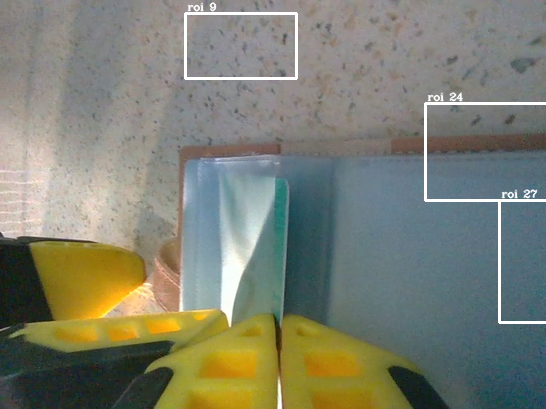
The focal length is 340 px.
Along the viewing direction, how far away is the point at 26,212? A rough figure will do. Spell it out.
thirty-seven centimetres

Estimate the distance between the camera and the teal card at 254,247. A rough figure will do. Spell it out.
twelve centimetres

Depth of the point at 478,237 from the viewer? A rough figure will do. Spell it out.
seven centimetres

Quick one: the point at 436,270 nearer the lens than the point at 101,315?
yep

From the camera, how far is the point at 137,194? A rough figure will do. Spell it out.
nineteen centimetres

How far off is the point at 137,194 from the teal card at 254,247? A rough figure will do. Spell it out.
ten centimetres

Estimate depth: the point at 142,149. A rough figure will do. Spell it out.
nineteen centimetres

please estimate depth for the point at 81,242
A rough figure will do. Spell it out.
nineteen centimetres

